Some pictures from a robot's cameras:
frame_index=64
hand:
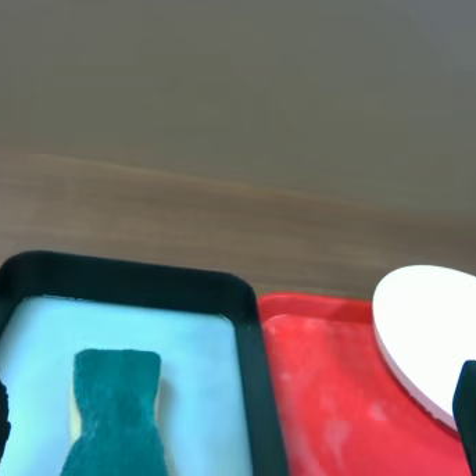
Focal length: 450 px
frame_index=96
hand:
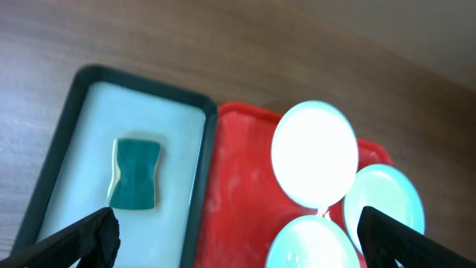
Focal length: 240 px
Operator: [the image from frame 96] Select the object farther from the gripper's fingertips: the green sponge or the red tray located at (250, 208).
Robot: the red tray
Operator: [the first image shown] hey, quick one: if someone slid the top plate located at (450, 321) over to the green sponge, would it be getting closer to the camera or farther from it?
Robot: closer
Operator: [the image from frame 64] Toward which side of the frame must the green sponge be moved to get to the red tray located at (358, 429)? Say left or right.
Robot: right
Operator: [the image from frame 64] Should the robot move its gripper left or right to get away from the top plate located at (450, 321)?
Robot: left
